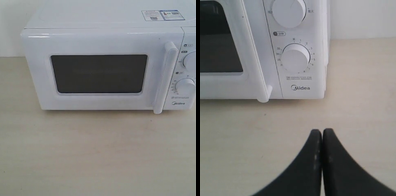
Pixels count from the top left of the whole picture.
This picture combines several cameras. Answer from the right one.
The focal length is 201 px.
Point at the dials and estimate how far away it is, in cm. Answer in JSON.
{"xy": [294, 57], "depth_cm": 31.8}
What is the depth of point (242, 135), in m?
0.352
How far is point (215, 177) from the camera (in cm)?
29.1
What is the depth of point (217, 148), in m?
0.332
